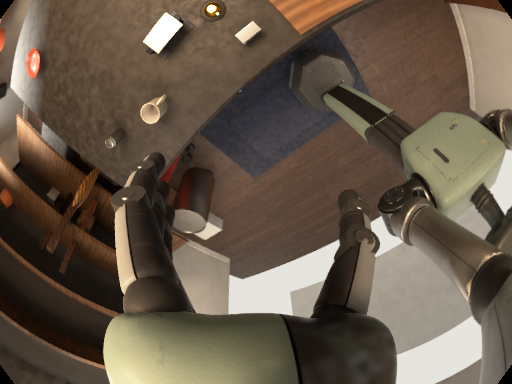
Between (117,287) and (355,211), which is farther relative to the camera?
(117,287)

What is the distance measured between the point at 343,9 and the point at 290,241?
3180mm

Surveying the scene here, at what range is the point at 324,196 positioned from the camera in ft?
7.938

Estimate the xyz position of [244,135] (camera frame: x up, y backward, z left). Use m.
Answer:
(0.552, -1.760, 0.112)

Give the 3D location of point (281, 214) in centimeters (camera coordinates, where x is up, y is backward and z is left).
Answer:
(-32.2, -263.2, -36.5)

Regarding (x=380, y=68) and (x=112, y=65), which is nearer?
(x=112, y=65)

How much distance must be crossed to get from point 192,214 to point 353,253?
167.5 cm

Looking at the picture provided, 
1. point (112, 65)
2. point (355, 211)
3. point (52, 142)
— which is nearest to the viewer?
point (355, 211)

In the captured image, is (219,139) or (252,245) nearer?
(219,139)

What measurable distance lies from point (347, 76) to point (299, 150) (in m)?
0.940

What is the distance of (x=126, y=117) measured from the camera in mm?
687

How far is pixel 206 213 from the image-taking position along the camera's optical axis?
1.720 metres

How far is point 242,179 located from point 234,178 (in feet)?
0.310

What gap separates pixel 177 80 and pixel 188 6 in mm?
317

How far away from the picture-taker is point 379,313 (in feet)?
10.529

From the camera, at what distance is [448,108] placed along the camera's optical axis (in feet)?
4.517

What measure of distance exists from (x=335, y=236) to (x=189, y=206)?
8.791ft

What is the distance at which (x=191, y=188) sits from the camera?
69.03 inches

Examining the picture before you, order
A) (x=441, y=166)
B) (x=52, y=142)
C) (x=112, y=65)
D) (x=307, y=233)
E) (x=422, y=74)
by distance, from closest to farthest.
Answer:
(x=441, y=166) < (x=112, y=65) < (x=52, y=142) < (x=422, y=74) < (x=307, y=233)

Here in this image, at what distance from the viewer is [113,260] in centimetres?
128.5

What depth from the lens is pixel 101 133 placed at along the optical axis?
2.350ft

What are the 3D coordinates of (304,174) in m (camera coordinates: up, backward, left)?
(0.207, -2.149, -0.575)

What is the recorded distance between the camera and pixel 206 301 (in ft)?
8.501
